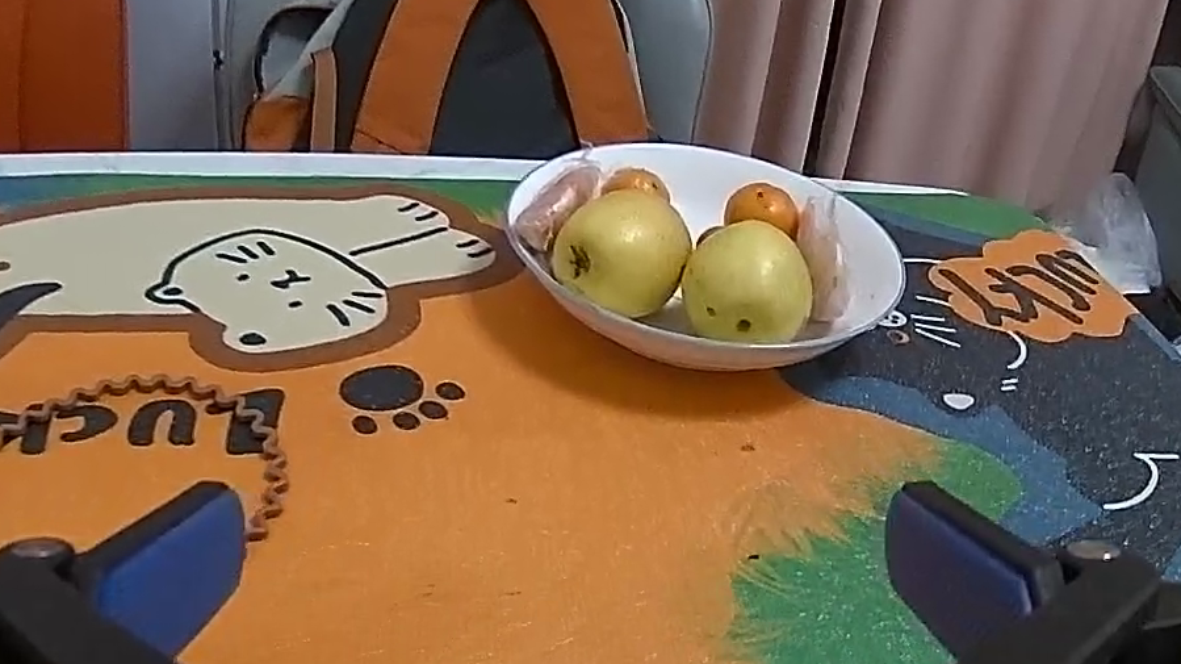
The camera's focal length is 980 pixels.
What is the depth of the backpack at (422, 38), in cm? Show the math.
True size ≈ 35.0 cm
Edges: (261, 34), (631, 45)
Apparent size = √((631 - 261)² + (45 - 34)²) = 370 px
Distance from the camera = focal length × true size / apparent size = 980 × 35.0 / 370 = 92.7 cm
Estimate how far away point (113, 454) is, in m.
0.367
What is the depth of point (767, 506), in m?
0.387
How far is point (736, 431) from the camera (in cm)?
42.9
